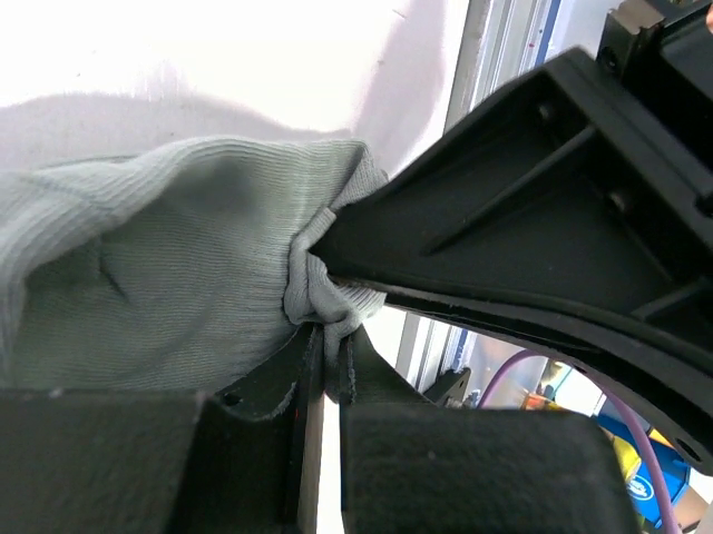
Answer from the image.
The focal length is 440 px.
Q: distance from camera to the surface at x=58, y=67? Round it.
A: The distance between the lens and the surface at x=58, y=67 is 7 centimeters.
Q: The surface at x=163, y=347 is less than 5 centimeters from camera, true?
A: no
Q: Tell me by how much the surface at x=635, y=218 is farther from the camera than the surface at x=32, y=150. Round it.
A: Behind the surface at x=32, y=150, at a greater camera distance, sits the surface at x=635, y=218, by 2 centimeters.
Q: What's the straight distance from the surface at x=282, y=197 over to the surface at x=635, y=218? Round it.
A: A straight line from the surface at x=282, y=197 to the surface at x=635, y=218 would be 8 centimeters long.
Q: Between the surface at x=682, y=284 and the surface at x=32, y=150, what's the distance? Round it.
A: The surface at x=682, y=284 and the surface at x=32, y=150 are 12 centimeters apart.
Q: Calculate the distance from the surface at x=301, y=316 to the surface at x=163, y=347. Round it.
A: The real-world distance between the surface at x=301, y=316 and the surface at x=163, y=347 is approximately 4 centimeters.
Q: Which is at less depth: the surface at x=682, y=284 or the surface at x=282, y=197?
A: Between the surface at x=282, y=197 and the surface at x=682, y=284, the nearer to the camera turns out to be the surface at x=682, y=284.
